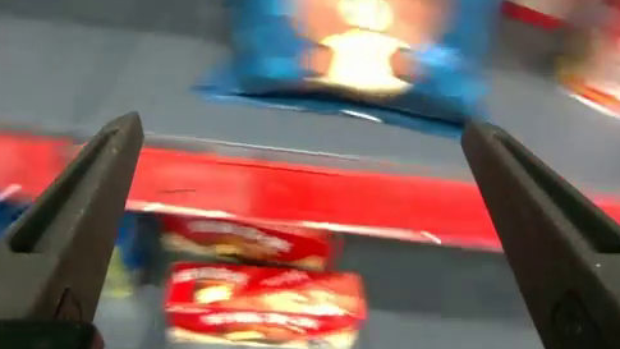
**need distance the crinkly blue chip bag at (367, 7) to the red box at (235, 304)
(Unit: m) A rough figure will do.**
My estimate is 0.38 m.

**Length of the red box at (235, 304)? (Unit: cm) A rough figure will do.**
Around 24 cm long.

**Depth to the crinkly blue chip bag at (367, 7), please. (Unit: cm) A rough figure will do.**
Approximately 24 cm.

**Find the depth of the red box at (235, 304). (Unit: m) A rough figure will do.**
0.49 m from the camera.

